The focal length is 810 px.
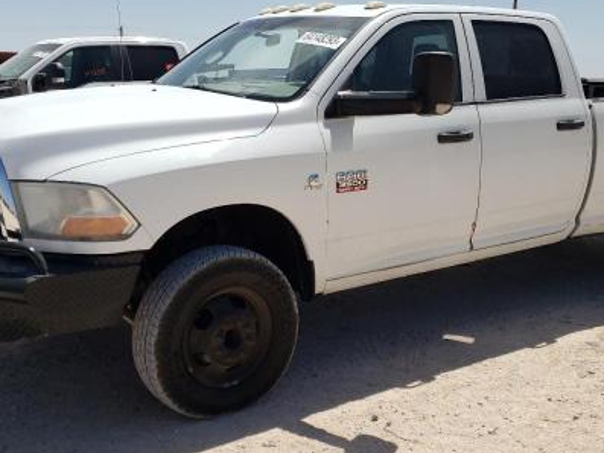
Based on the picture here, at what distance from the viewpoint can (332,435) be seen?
3697 mm

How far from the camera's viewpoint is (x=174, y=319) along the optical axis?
354 centimetres

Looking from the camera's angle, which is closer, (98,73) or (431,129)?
(431,129)

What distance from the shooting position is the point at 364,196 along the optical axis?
4.12m

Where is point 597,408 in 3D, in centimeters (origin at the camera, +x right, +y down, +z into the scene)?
(145, 90, 399)

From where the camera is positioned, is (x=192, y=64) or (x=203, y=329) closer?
(x=203, y=329)

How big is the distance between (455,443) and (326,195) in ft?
4.28

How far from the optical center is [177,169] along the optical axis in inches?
137

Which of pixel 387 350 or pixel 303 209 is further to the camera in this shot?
pixel 387 350

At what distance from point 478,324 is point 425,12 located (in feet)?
6.54

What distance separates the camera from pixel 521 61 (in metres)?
4.97

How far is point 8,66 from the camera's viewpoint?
36.4ft

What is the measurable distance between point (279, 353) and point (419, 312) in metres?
1.74

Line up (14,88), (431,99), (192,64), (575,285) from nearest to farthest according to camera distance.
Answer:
(431,99)
(192,64)
(575,285)
(14,88)

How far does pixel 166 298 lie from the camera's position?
3.50 m

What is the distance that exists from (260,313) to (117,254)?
786 mm

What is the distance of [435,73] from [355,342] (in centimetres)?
174

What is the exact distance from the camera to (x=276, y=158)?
12.4 feet

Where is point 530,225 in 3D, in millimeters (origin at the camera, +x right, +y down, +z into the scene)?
(1405, -5, 4976)

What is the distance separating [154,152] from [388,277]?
1.55 metres

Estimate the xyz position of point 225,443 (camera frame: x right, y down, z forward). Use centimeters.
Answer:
(-34, 96, 362)

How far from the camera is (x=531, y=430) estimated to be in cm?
374

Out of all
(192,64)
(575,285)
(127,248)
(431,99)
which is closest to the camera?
(127,248)
